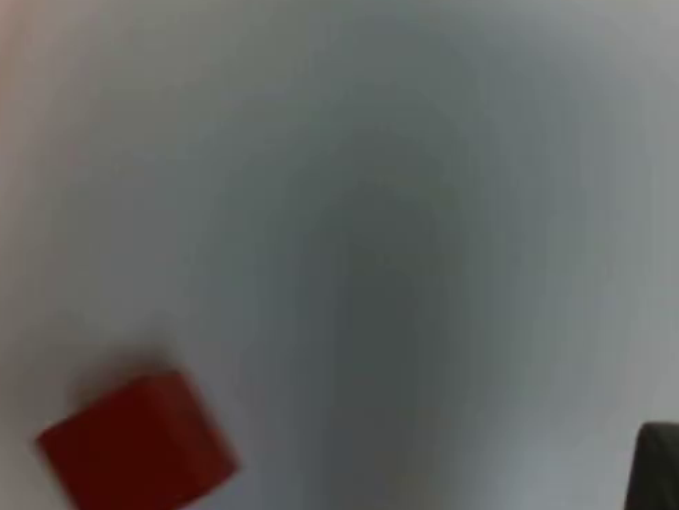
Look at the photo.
Query: How far into the scene is the red cube at (x=135, y=455), counting from the camera? Reply in plain English.
Result: The red cube at (x=135, y=455) sits 31.3cm from the camera.
Query: distance from camera to pixel (x=272, y=324)? Reply in plain English.
Result: The camera depth at pixel (x=272, y=324) is 36.9cm.
Query: how far away is pixel (x=548, y=496) from the camera in this shot
Reply in plain English.
Result: Looking through the camera, pixel (x=548, y=496) is about 34.7cm away.
